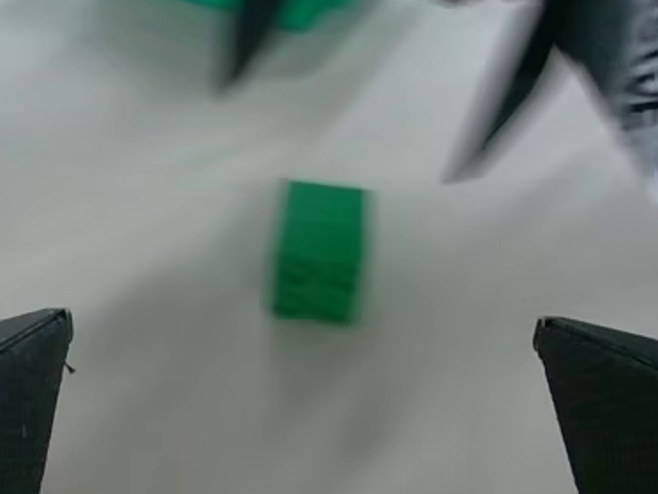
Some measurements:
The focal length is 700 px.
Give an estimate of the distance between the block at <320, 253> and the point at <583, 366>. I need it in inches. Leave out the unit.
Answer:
6.6
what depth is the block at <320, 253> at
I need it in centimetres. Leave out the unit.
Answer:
25.7
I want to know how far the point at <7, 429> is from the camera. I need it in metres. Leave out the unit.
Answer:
0.072
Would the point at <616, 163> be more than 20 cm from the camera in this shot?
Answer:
yes
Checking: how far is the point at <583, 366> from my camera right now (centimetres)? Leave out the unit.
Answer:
9.5
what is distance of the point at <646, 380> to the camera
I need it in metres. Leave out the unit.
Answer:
0.080
